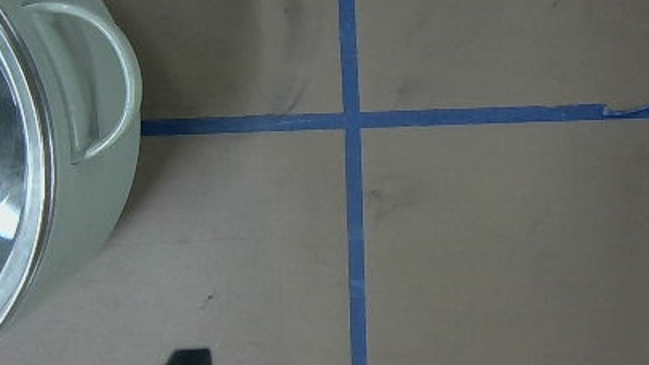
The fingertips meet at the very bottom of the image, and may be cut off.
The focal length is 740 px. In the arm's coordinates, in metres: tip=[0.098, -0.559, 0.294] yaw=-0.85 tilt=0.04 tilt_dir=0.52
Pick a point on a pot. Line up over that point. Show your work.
Pot: at (24, 213)
Spot straight below the gripper: (394, 147)
Error right in the picture: about -0.166 m
Error up in the picture: about -0.006 m
Picture right, in the arm's axes = (cos(yaw), sin(yaw)) = (cos(-0.85), sin(-0.85)) = (0.660, -0.751)
Picture up, in the arm's axes = (-sin(yaw), cos(yaw)) = (0.751, 0.660)
Move = error right * picture right + error up * picture up = -0.166 * (0.660, -0.751) + (-0.006) * (0.751, 0.660) = (-0.114, 0.121) m
Goal = tip + move = (0.098, -0.559) + (-0.114, 0.121) = (-0.016, -0.438) m
Length of the move = sqrt((-0.114)^2 + 0.121^2) = 0.166 m
Lined up to begin with (within 0.02 m)? 0.166 >= 0.02, so no
